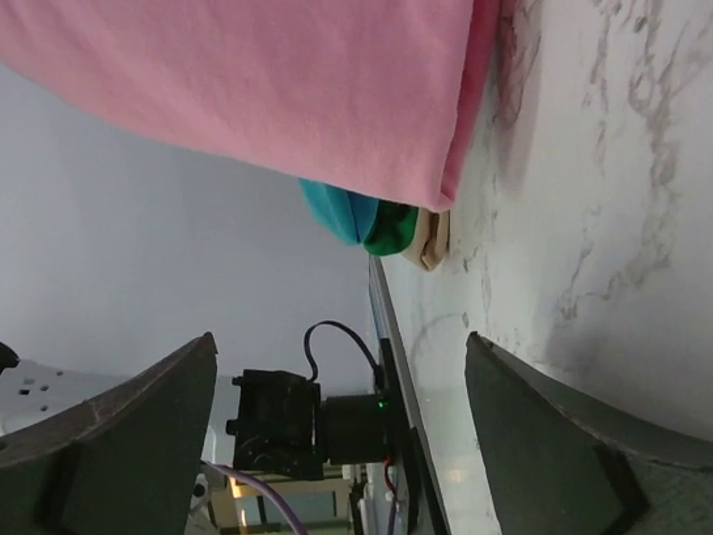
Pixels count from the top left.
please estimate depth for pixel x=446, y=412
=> 283 millimeters
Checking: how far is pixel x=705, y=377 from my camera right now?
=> 83 millimeters
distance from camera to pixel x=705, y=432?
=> 84 millimeters
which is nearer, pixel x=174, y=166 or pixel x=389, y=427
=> Pixel x=389, y=427
